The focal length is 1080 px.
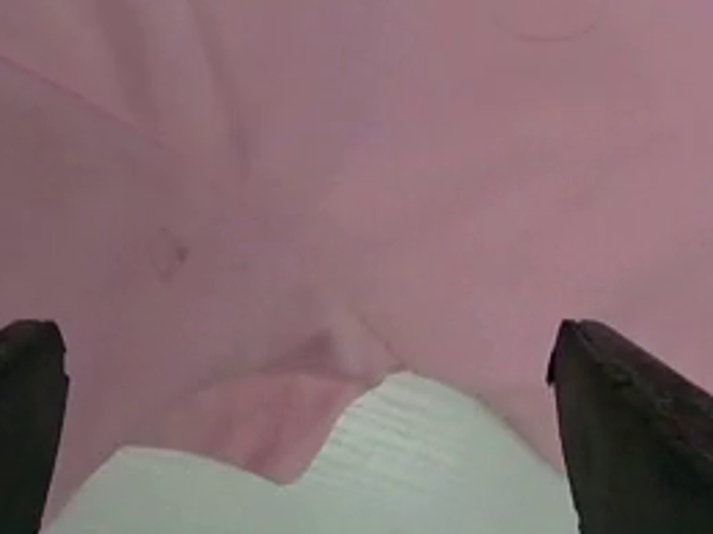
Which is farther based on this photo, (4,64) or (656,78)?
(656,78)

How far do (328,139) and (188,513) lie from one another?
0.357 feet

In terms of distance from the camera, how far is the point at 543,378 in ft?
1.097

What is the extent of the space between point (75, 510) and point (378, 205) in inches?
4.44

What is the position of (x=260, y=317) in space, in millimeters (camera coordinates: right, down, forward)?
(-26, 13, 287)

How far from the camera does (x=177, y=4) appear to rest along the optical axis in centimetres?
25.2

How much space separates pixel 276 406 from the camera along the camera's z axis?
0.297 meters

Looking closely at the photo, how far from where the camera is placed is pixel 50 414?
147 millimetres

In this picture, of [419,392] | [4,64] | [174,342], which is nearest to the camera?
[4,64]

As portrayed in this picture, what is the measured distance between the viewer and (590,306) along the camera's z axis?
1.096 feet

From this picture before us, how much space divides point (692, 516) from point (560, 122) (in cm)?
22.3

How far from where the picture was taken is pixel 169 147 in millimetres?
261

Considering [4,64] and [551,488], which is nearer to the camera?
[4,64]

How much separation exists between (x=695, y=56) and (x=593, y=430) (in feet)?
0.720

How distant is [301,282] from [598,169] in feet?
0.319

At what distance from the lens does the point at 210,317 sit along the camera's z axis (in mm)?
281

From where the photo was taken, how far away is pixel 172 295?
0.274 m

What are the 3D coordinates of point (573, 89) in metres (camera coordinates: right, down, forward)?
(0.062, -0.051, 0.305)

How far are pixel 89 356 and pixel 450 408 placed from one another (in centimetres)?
11.0

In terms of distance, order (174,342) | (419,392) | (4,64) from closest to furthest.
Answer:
1. (4,64)
2. (174,342)
3. (419,392)

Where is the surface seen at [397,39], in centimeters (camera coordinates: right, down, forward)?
(1.1, -5.9, 27.7)

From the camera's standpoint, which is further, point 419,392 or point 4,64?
point 419,392

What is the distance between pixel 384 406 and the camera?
31.2cm
